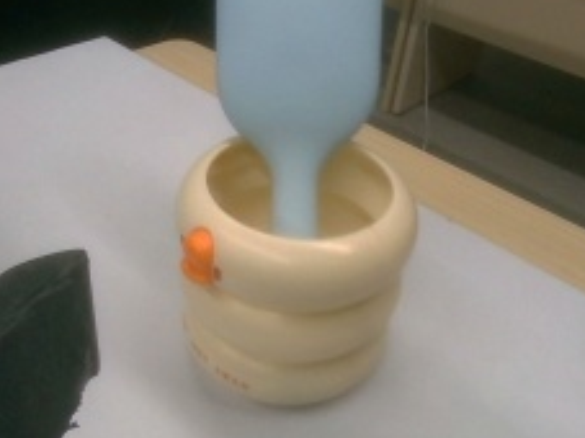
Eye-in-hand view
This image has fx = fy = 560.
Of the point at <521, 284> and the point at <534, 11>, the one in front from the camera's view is the point at <521, 284>.
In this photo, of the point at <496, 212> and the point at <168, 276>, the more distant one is the point at <496, 212>.
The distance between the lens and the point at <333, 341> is 23.5 cm.
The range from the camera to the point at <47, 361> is 7.5 cm.
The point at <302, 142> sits 24.3 cm from the camera.
